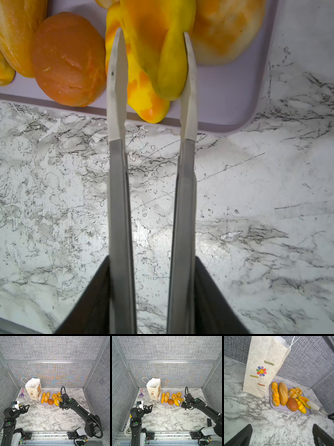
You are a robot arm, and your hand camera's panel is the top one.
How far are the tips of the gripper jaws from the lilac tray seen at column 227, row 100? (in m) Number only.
0.173
